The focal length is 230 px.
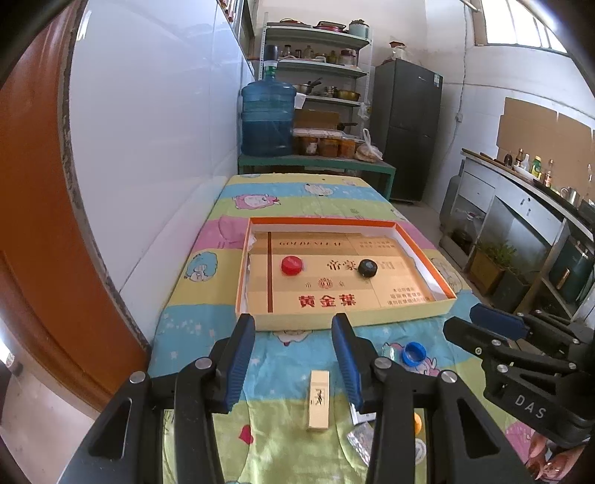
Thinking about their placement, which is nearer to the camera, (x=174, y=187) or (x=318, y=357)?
(x=318, y=357)

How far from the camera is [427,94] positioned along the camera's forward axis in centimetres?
143.5

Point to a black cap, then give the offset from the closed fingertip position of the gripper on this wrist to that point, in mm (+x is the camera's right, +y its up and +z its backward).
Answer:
[367,268], offset (110, 22, -203)

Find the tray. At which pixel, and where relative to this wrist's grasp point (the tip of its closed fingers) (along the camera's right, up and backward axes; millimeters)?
(384, 315), offset (108, -32, -124)

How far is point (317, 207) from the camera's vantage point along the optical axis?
0.54 metres

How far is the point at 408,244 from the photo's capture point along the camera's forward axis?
39.8 centimetres

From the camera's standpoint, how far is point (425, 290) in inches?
12.65

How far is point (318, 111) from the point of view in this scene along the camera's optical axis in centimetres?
100.8

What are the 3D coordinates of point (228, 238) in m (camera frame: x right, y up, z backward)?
(-0.122, 0.039, -0.409)

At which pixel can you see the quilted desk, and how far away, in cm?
(193, 328), 24.6 cm

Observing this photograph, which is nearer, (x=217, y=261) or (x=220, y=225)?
(x=217, y=261)

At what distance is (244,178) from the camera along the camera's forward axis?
29.32 inches

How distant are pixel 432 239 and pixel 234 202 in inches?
63.25

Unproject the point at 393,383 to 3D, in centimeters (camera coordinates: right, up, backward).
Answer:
(3.3, -4.1, -6.4)

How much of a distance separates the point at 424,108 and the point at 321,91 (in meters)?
1.01

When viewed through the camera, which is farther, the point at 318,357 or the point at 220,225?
the point at 220,225

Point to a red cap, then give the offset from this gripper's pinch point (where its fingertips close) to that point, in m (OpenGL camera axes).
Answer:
(291, 265), offset (-0.005, 0.027, -0.195)

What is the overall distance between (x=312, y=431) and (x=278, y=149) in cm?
108.9

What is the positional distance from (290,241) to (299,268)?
9.4 cm

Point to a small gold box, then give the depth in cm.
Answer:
(319, 400), 17.6 cm

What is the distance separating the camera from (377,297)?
306 mm

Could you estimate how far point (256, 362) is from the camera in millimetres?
219
